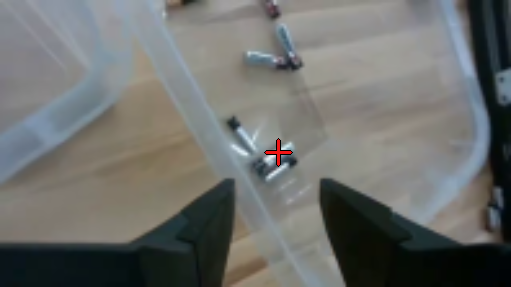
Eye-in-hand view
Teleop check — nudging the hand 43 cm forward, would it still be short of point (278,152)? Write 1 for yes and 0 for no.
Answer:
0
